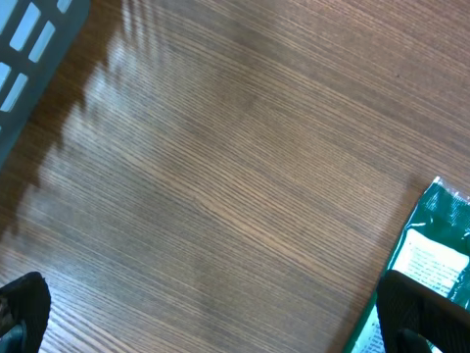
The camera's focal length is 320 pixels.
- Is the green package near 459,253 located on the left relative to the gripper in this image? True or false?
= false
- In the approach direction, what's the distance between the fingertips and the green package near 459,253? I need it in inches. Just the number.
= 5.1
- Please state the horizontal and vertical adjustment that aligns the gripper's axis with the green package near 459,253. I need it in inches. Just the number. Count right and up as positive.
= (7.7, -3.7)
